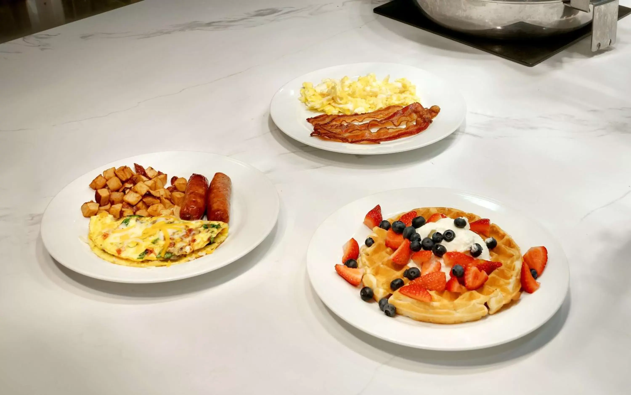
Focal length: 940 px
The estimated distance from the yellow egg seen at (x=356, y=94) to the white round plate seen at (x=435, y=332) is twenty inches.
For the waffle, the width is six inches.
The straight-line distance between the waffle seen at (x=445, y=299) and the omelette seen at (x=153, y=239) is thirteen inches.
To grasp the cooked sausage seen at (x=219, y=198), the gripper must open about one inch.
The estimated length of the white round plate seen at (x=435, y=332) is eleven inches.
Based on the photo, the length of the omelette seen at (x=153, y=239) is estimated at six inches.
